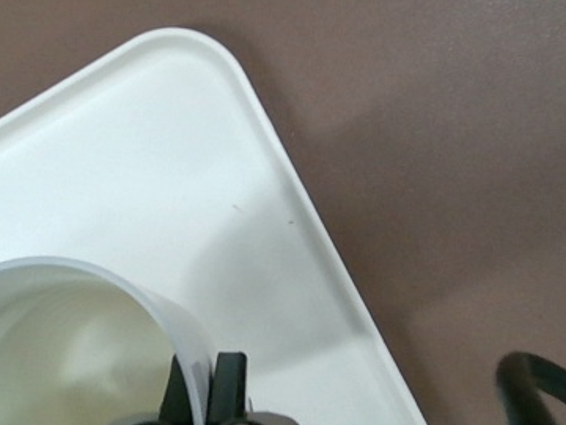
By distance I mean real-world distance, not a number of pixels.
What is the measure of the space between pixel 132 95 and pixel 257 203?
2.71 inches

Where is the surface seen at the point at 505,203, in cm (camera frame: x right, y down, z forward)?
(8.5, -0.4, 23.8)

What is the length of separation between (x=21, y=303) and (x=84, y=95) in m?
0.10

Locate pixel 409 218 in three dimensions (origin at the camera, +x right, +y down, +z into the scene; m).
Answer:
(0.049, 0.002, 0.243)

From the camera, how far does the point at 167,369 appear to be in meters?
0.22

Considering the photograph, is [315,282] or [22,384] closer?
[22,384]

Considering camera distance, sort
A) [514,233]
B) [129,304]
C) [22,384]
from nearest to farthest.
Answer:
[22,384] → [129,304] → [514,233]

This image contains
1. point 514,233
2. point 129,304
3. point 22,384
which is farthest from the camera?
point 514,233

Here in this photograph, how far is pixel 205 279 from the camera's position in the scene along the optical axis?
25.3 cm

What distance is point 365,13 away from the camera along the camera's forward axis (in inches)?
9.26

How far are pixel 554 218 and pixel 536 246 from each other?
0.01 m

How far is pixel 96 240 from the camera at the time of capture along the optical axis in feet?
0.84

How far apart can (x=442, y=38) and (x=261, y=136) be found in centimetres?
7.9

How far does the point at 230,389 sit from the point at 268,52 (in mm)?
145

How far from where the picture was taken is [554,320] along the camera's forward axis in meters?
0.24

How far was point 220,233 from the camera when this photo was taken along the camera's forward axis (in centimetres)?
25.0

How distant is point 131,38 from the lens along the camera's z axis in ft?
0.81

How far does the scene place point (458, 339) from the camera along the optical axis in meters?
0.25

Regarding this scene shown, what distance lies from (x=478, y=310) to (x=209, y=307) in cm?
10.7

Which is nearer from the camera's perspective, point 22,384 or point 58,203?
point 22,384

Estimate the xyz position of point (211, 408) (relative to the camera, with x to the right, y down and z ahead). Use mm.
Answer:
(-16, 42, 134)

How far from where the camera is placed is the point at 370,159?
24.2 cm
